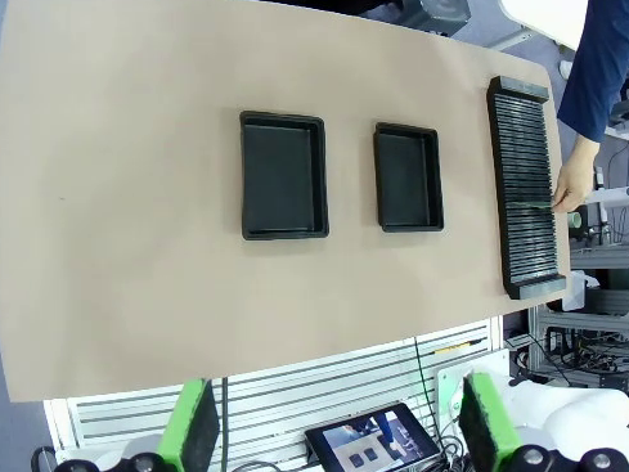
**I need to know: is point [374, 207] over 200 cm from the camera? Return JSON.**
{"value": false}

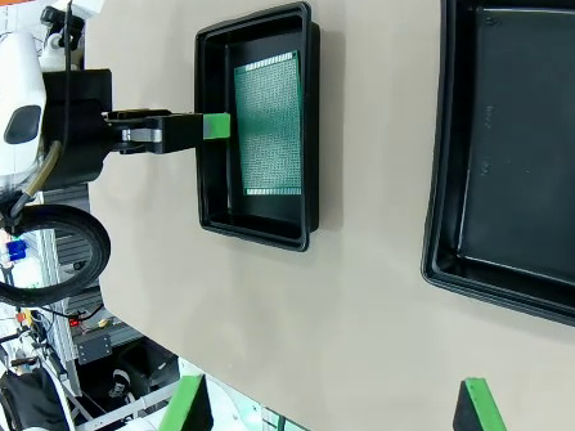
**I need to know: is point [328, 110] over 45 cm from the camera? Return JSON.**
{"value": false}

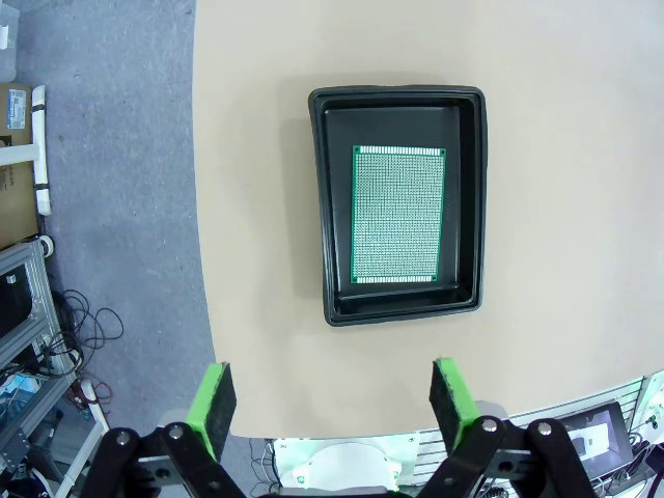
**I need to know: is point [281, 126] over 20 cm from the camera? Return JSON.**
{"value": true}

